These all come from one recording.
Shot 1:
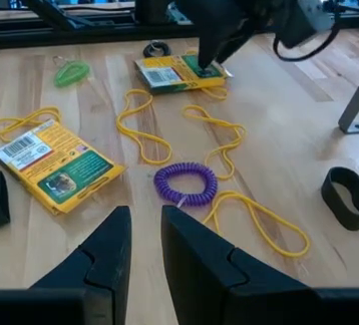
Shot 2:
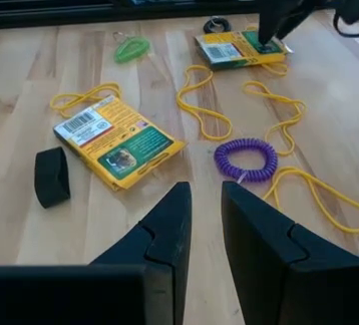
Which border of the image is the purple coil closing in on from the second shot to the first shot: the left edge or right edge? left edge
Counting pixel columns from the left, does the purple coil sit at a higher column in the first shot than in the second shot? no
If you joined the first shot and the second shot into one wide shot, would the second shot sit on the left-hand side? yes
